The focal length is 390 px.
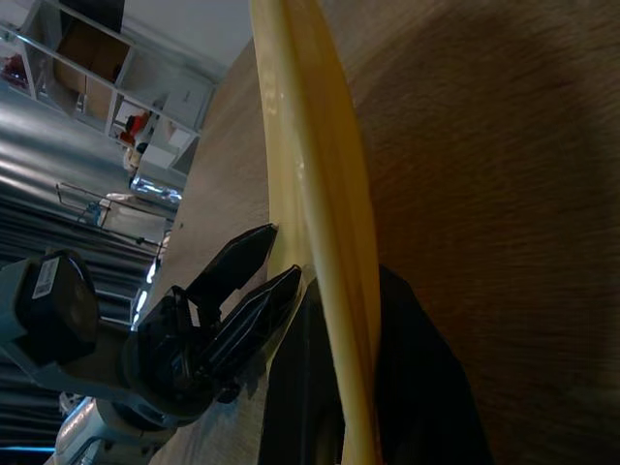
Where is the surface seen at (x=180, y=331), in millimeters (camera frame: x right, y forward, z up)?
(-67, 204, -55)

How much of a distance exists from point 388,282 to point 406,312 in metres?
0.01

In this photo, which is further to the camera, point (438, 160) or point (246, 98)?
point (246, 98)

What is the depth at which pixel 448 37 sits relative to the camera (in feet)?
0.55

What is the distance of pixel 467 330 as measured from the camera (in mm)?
109

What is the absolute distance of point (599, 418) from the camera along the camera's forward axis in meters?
0.08

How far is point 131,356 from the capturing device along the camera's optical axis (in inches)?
8.17

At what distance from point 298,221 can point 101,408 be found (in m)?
0.15

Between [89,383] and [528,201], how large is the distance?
0.20m

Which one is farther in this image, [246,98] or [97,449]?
[246,98]

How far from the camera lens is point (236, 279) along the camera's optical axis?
0.797ft

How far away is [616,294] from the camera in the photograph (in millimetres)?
83

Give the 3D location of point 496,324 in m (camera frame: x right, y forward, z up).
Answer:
(0.049, 0.102, -0.026)

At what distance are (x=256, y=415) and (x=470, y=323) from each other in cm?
14.3

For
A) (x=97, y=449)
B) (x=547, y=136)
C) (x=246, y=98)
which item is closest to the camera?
(x=547, y=136)

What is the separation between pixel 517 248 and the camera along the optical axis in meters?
0.10

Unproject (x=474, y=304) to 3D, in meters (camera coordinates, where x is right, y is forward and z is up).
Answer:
(0.046, 0.110, -0.022)

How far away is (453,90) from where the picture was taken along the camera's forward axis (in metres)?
0.15

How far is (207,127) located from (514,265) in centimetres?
62.2

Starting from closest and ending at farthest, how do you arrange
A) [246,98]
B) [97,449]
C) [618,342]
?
[618,342], [97,449], [246,98]

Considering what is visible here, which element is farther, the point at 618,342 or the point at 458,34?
the point at 458,34

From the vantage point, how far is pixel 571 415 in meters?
0.08

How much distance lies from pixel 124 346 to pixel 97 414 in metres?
0.04
